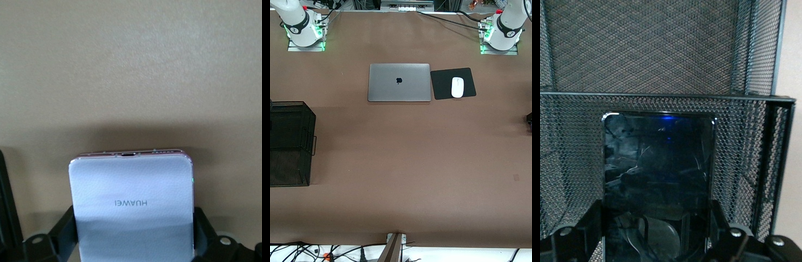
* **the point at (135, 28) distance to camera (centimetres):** 12.6
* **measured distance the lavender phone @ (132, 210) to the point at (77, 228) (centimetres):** 3.8
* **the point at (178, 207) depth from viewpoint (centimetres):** 12.2
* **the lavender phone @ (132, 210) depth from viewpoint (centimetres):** 12.6
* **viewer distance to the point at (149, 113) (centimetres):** 13.3
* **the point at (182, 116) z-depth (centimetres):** 13.0
